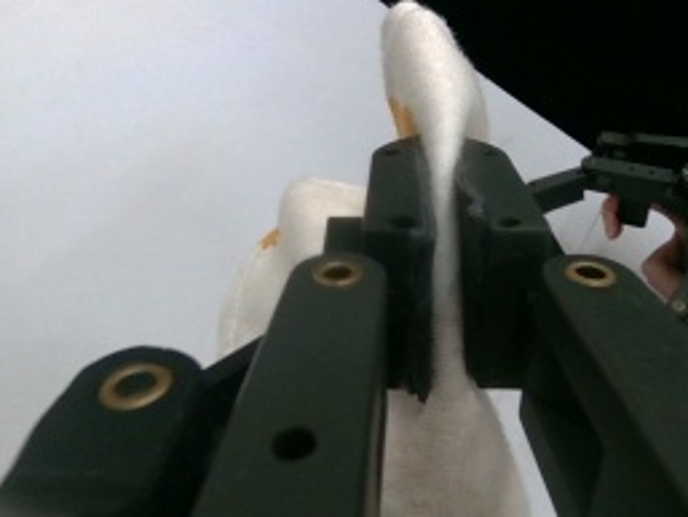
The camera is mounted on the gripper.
1. Quick one: depth of the spot at pixel <400, 218>?
A: 0.02m
B: 0.01m
C: 0.09m
D: 0.05m
C: 0.09m
2. Which one is more in the foreground, the spot at pixel <186, 4> or the spot at pixel <518, 362>?
A: the spot at pixel <186, 4>
B: the spot at pixel <518, 362>
B: the spot at pixel <518, 362>
3. How far away does the spot at pixel <638, 279> sit from the point where this was shot?
A: 0.11m
B: 0.07m
B: 0.07m
4. How far away from the viewer does the spot at pixel <180, 68> sit?
A: 0.38m
B: 0.26m
A: 0.38m
